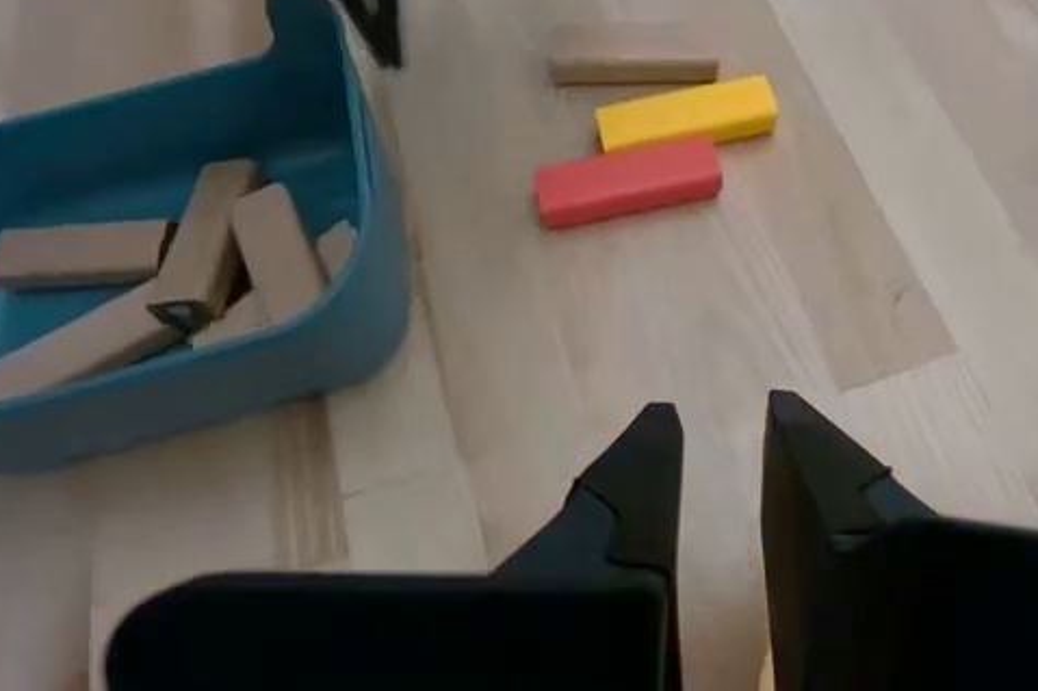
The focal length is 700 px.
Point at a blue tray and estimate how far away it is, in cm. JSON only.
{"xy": [96, 161], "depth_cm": 28.8}
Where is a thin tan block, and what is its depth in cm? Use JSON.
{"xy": [96, 254], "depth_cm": 28.4}
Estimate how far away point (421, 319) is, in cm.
28.2
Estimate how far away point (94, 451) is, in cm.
25.3
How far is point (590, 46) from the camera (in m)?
0.32
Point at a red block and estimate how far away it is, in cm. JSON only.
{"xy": [664, 174], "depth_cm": 28.5}
